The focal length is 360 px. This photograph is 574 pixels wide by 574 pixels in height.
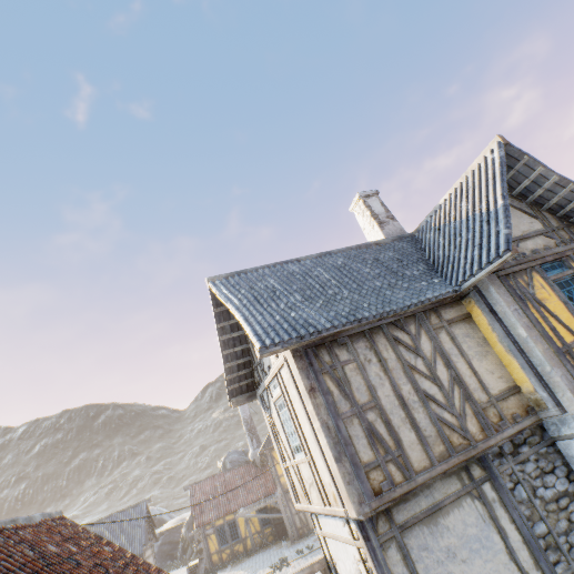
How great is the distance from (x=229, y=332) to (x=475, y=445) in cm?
638

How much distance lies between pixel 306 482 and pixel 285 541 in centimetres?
2284

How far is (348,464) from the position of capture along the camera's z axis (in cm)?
644

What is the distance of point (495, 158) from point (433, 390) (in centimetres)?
594

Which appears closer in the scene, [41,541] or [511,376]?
[41,541]

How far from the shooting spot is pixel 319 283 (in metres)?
9.45

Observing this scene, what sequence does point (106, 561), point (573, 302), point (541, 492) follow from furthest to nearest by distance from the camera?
point (573, 302)
point (541, 492)
point (106, 561)

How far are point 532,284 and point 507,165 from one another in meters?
3.31

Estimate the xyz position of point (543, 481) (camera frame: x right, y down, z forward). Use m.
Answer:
(5.26, 3.99, 7.75)

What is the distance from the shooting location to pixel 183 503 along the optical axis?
66882 millimetres

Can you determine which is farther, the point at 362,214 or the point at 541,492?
the point at 362,214

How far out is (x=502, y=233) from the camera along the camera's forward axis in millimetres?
7323

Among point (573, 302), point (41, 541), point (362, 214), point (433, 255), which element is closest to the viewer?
point (41, 541)

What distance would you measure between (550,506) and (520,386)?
7.49ft

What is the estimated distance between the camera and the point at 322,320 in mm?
7300

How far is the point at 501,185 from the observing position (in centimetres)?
811

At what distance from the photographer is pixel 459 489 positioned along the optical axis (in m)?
7.26

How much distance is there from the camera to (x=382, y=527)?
6.61 metres

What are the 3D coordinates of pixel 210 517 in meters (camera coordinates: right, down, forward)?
(-5.88, 17.46, 27.62)

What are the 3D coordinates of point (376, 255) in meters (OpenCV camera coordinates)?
(2.69, -0.95, 10.81)

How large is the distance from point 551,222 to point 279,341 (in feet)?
27.0

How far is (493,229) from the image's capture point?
773 cm

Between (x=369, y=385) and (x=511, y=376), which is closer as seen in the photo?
(x=369, y=385)
